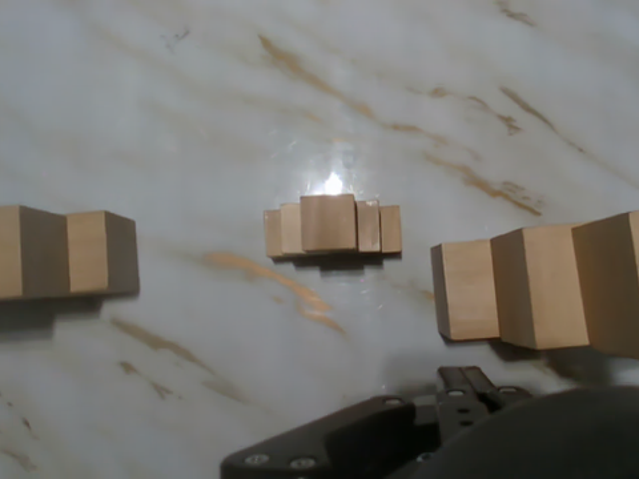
### What's the range from the camera to the spot at pixel (x=493, y=253) in millimeters? Digits only.
346

### Could you work out the distance between the spot at pixel (x=569, y=141) and the spot at pixel (x=546, y=76) in millimeters? Digits only.
48

### Guess how far the spot at pixel (x=558, y=99) is from the lens. Report lengths in millimeters. Digits only.
409

### Depth reading at the spot at pixel (x=569, y=141) in millimeters? Digits only.
407

### Check: the spot at pixel (x=73, y=64) nearer than 700 millimeters to camera? (yes/no)
yes

